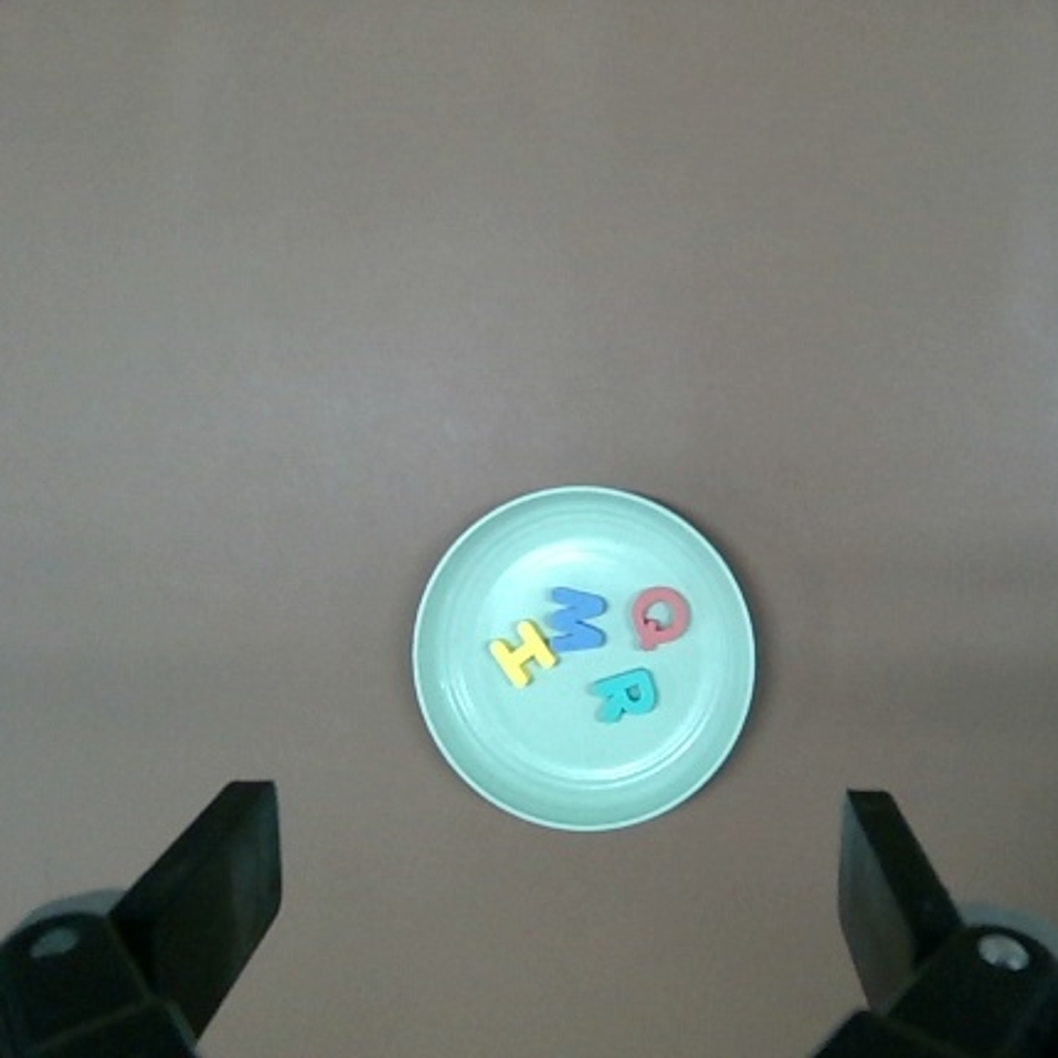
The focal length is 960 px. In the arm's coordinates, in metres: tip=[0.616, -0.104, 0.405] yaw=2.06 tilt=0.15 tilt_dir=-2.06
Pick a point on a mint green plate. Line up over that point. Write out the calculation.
Mint green plate: at (469, 726)
Where the gripper would land: (665, 607)
Offset right in the image: about -0.119 m
Offset up in the image: about -0.070 m
Image right, in the arm's axes = (cos(yaw), sin(yaw)) = (cos(2.06), sin(2.06)) = (-0.470, 0.883)
Image up, in the arm's axes = (-sin(yaw), cos(yaw)) = (-0.883, -0.470)
Move = offset right * image right + offset up * image up = -0.119 * (-0.470, 0.883) + (-0.070) * (-0.883, -0.470) = (0.118, -0.072) m
Goal = tip + move = (0.616, -0.104) + (0.118, -0.072) = (0.734, -0.176) m
Length of the move = sqrt(0.118^2 + (-0.072)^2) = 0.138 m
Lined up to begin with (within 0.02 m)? 0.138 >= 0.02, so no
